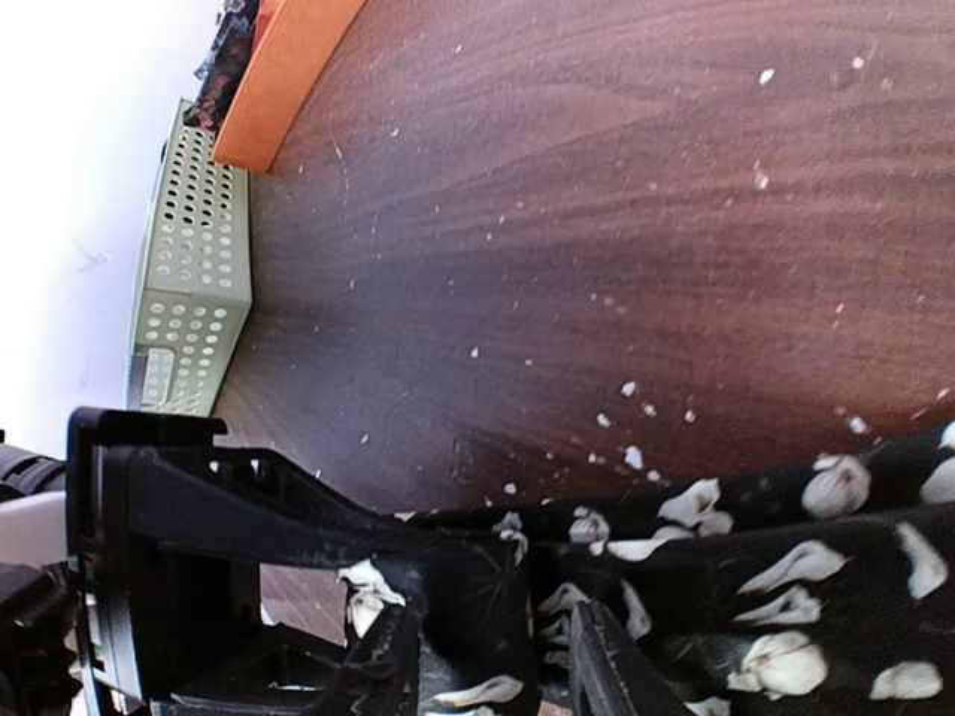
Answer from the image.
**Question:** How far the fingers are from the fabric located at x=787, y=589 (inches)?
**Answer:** I'd put it at 2.2 inches.

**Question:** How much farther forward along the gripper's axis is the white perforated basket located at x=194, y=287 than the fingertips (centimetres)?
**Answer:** That'd be 23.2 centimetres.

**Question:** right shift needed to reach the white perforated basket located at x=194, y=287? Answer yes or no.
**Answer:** No

